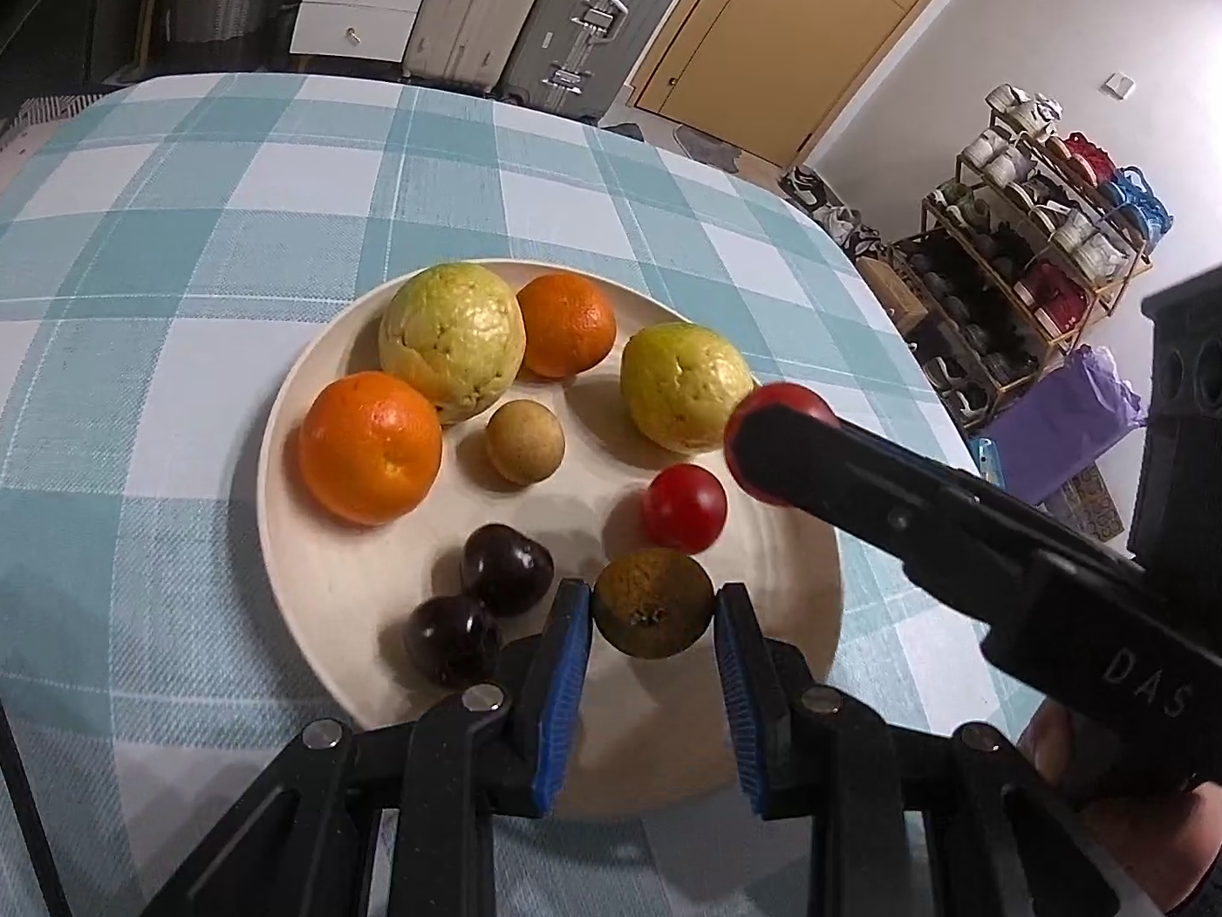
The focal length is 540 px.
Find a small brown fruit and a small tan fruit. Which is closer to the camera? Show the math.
Small brown fruit: pixel (655, 613), depth ≈ 12.8 cm
Small tan fruit: pixel (525, 441), depth ≈ 18.1 cm
Comparison: 12.8 < 18.1
Closer: small brown fruit
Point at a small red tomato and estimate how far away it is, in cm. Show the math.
Position in the image: (683, 507)
Endpoints: (641, 496), (726, 519)
Size in pixels = √((726 - 641)² + (519 - 496)²) = 88 px
True size ≈ 3.3 cm
Depth = focal length · true size / size in pixels = 540 · 3.3 / 88 = 20.2 cm
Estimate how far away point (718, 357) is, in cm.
21.1
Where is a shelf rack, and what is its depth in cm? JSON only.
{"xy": [1042, 216], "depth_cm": 126.7}
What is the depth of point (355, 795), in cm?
6.0
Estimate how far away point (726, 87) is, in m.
2.231
